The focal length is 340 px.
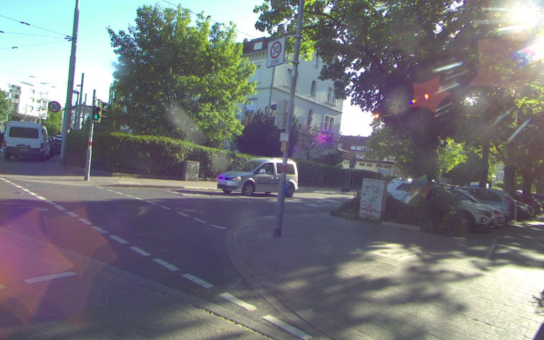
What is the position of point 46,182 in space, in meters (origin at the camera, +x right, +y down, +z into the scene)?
(-8.07, 0.44, 11.70)

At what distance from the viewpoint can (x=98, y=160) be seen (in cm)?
1522

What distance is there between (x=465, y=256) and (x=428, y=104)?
3.91m

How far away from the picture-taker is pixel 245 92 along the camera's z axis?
76.0ft

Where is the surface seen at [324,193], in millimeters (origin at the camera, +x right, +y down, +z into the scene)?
(3705, 1568, 24003)

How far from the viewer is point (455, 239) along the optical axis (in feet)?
33.3

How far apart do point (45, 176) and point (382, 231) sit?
42.6 ft

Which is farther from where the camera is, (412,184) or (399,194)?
(399,194)

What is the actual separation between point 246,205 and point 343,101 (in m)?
4.82

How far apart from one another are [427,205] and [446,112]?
117 inches

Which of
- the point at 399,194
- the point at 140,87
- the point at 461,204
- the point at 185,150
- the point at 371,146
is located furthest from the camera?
the point at 371,146

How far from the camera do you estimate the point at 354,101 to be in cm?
1117

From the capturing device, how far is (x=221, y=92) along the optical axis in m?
19.9

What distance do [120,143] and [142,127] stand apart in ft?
16.5

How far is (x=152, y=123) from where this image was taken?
20.7 m

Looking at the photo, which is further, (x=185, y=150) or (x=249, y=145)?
(x=249, y=145)

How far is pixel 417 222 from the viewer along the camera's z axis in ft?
35.6

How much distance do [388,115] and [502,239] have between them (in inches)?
229

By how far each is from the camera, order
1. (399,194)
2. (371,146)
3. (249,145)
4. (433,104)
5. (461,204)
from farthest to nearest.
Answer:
(371,146), (249,145), (399,194), (461,204), (433,104)

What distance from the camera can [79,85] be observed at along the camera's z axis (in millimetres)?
33125

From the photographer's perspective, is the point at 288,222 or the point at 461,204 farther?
the point at 461,204

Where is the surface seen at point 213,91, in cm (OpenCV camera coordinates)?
(-391, -505, 2214)

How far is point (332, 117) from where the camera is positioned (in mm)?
44042
